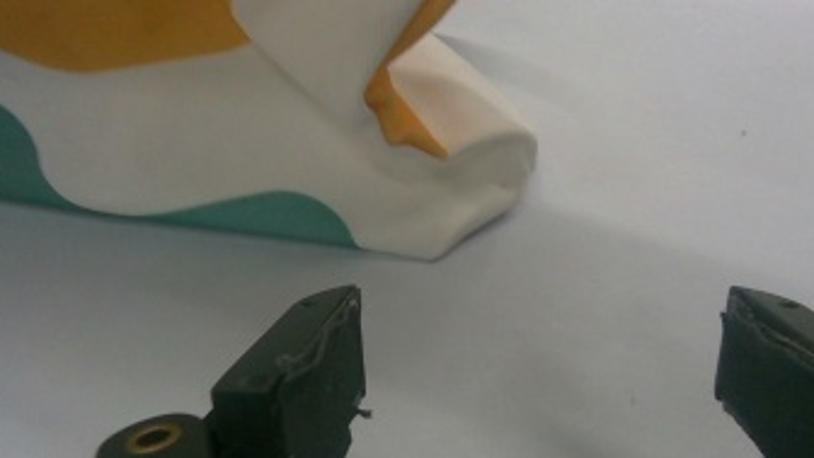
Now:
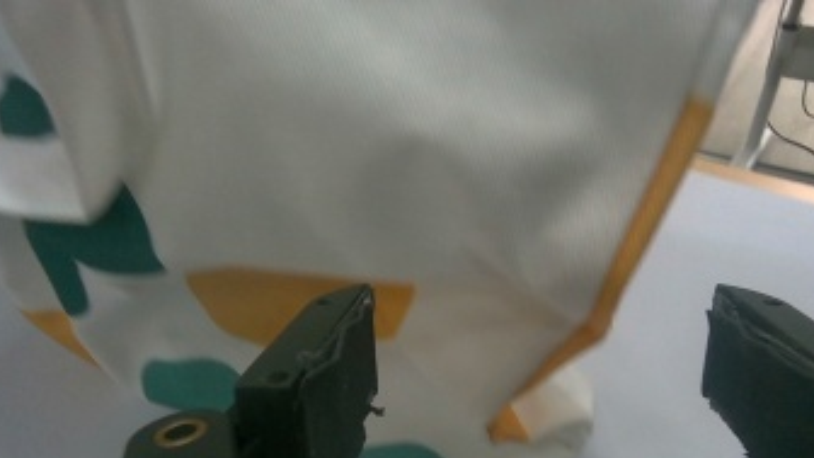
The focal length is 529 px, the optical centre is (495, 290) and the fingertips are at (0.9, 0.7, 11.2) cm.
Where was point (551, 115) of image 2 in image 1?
out of view
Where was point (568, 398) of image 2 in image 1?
[497, 113]
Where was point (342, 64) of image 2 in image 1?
out of view
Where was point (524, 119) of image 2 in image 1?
out of view
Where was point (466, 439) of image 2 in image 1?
[357, 176]
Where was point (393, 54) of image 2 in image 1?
out of view
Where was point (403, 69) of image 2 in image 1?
out of view
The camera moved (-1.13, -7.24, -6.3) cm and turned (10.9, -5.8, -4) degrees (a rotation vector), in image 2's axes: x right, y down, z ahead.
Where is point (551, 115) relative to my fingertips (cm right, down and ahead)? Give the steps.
Match in image 1: out of view, so can't triangulate
Depth ~ 12.5 cm
Right of the camera = (x - centre x) * depth / focal length = (551 - 495) * 12.5 / 529 = 1.3 cm
Down from the camera = (y - centre y) * depth / focal length = (115 - 290) * 12.5 / 529 = -4.1 cm
From the fingertips = (right, down, depth) - fingertips = (1.3, -4.1, 12.5) - (0.9, 0.7, 11.2) = (0.4, -4.8, 1.3) cm
Is that point where the fingertips would close? no
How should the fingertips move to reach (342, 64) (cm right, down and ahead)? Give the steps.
Match in image 1: out of view, so can't triangulate
Depth ~ 12.6 cm
Right of the camera = (x - centre x) * depth / focal length = (342 - 495) * 12.6 / 529 = -3.6 cm
Down from the camera = (y - centre y) * depth / focal length = (64 - 290) * 12.6 / 529 = -5.4 cm
From the fingertips = (right, down, depth) - fingertips = (-3.6, -5.4, 12.6) - (0.9, 0.7, 11.2) = (-4.5, -6.1, 1.4) cm
Is that point where the fingertips would close? no
